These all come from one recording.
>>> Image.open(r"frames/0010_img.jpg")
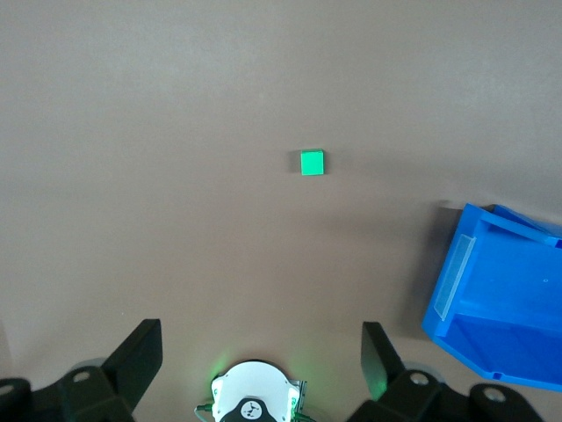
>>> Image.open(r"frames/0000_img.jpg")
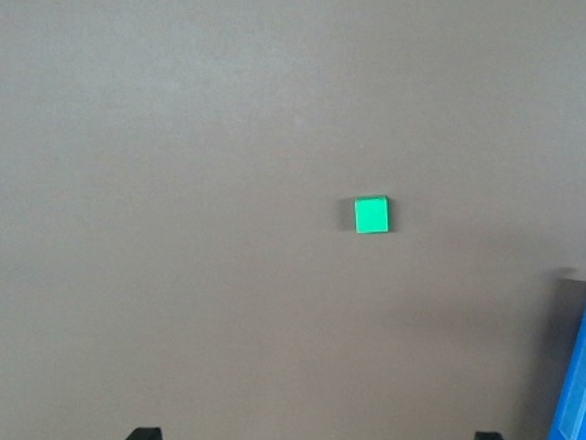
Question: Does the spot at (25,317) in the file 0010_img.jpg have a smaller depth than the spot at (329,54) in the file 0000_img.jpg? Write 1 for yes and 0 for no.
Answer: 0

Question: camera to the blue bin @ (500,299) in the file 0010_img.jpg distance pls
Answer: 0.624 m

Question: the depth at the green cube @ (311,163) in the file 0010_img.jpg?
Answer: 0.532 m

